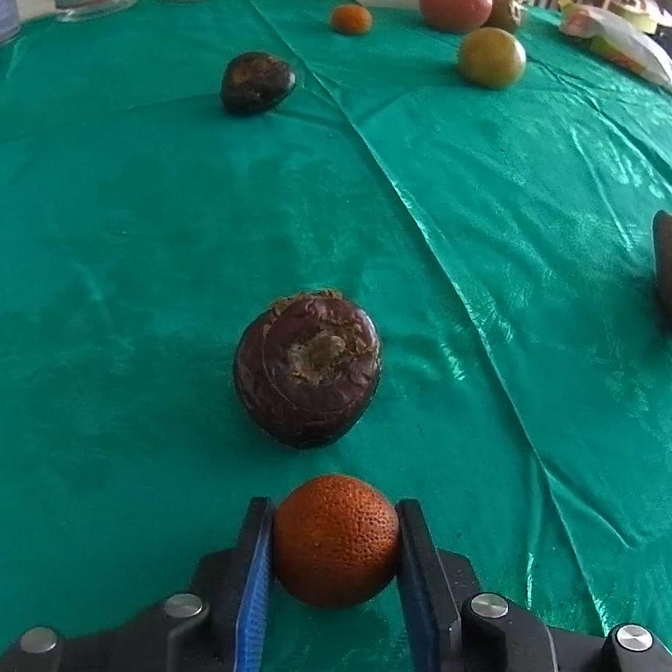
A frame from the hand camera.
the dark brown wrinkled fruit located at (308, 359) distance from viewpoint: 132mm
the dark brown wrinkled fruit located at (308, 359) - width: 43mm
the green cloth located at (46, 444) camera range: 133mm
